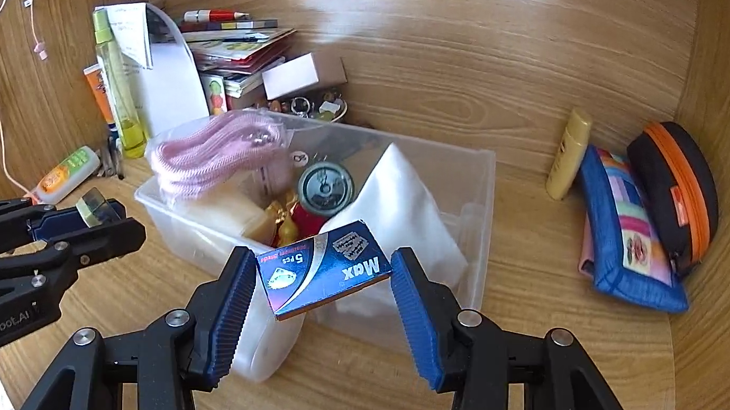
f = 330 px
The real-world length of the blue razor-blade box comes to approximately 45mm.
